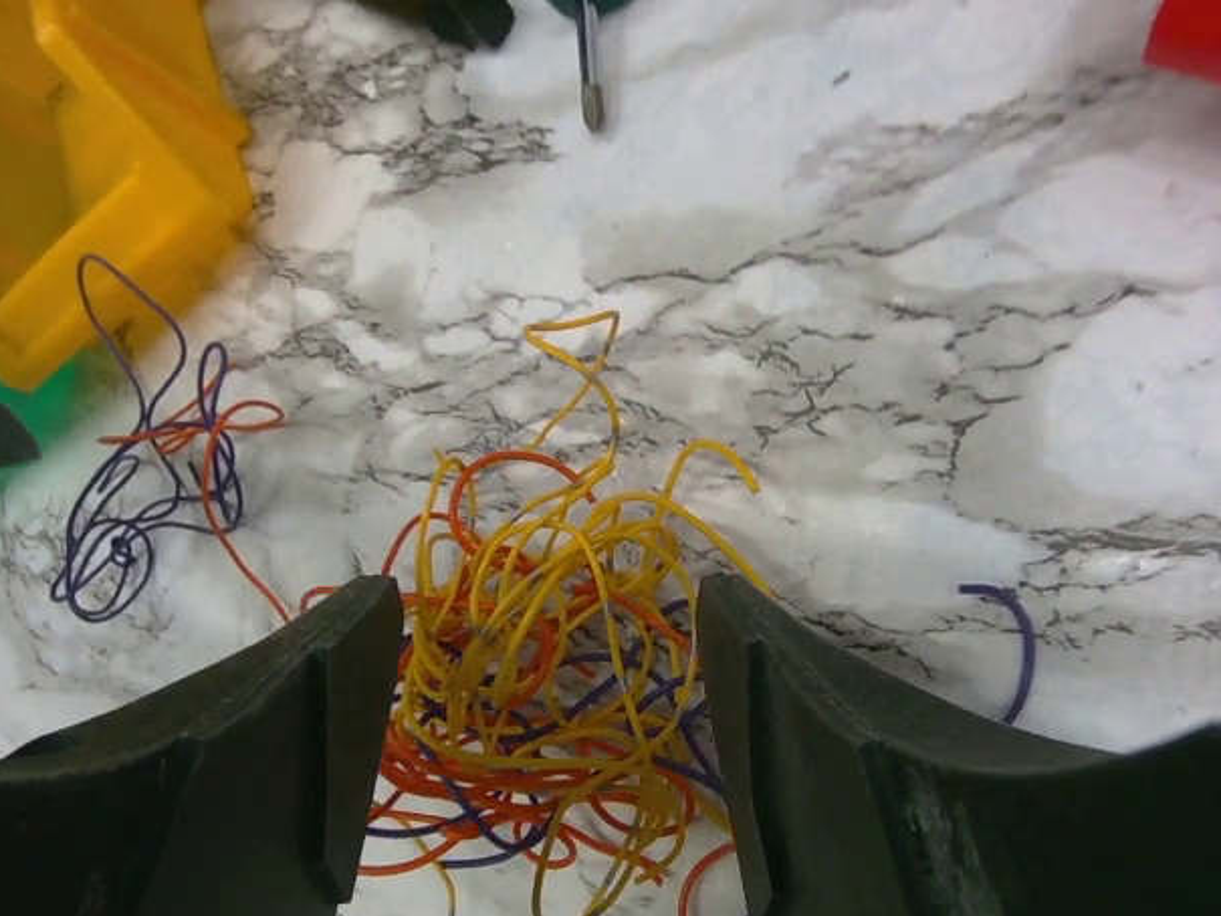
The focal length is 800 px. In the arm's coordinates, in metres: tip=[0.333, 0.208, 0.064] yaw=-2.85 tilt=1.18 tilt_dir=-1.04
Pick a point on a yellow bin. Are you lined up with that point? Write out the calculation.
Yellow bin: pixel (87, 136)
Spot straight below the gripper: (646, 611)
Error right in the picture ≈ -0.270 m
Error up in the picture ≈ 0.229 m
Picture right, in the arm's axes = (cos(yaw), sin(yaw)) = (cos(-2.85), sin(-2.85)) = (-0.958, -0.287)
Picture up, in the arm's axes = (-sin(yaw), cos(yaw)) = (0.287, -0.958)
Move = error right × picture right + error up × picture up = -0.270 × (-0.958, -0.287) + 0.229 × (0.287, -0.958) = (0.324, -0.142) m
Target = tip + move = (0.333, 0.208) + (0.324, -0.142) = (0.657, 0.066) m
Distance to move = √(0.324² + (-0.142)²) = 0.354 m
Lined up (within 0.02 m)? 0.354 ≥ 0.02, so no
